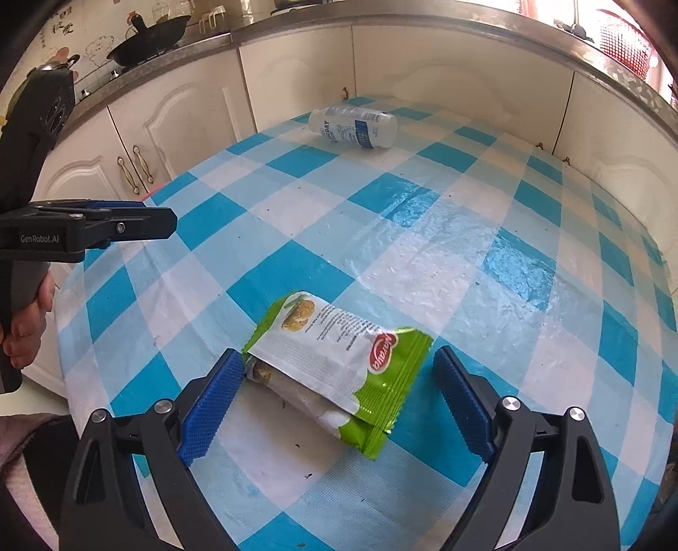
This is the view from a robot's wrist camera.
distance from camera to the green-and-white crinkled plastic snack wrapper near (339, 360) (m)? Looks like 0.099 m.
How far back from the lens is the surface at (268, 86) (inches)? Depth: 22.1 in.
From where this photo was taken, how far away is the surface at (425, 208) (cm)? I'd estimate 18.8 cm.
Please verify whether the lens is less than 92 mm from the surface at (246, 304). no
